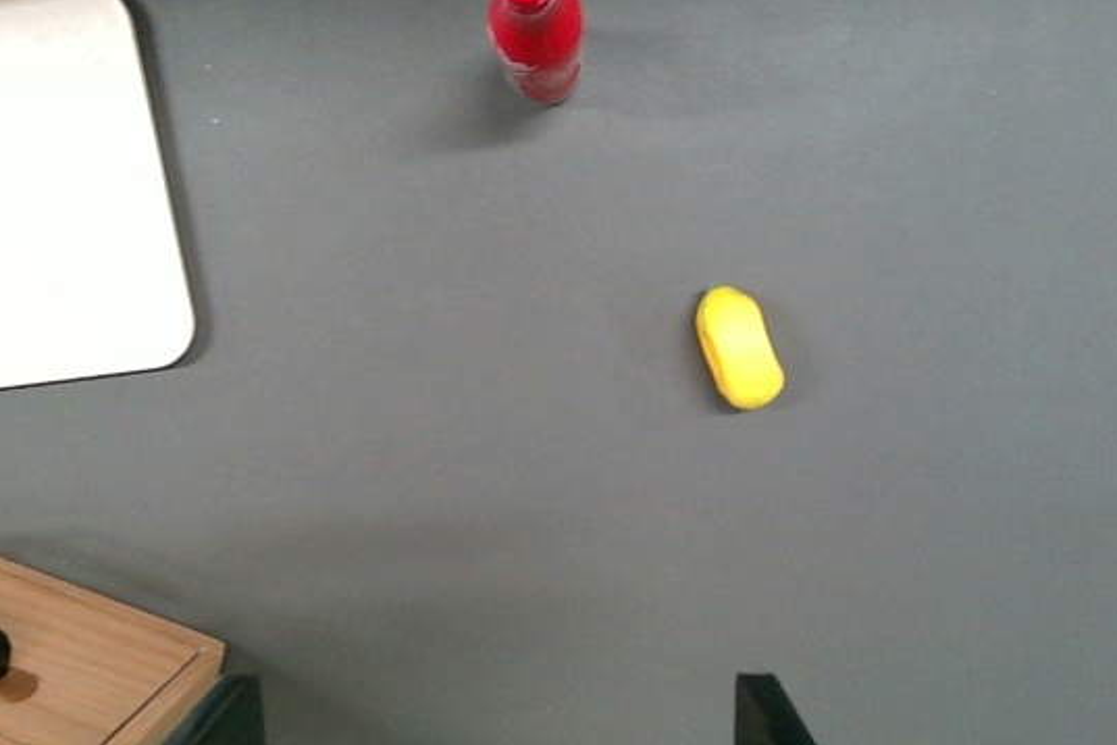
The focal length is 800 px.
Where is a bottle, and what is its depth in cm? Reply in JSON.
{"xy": [537, 19], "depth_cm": 39.6}
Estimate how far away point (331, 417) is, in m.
0.588
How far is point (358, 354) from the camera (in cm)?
57.9
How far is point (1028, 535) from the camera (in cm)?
58.9
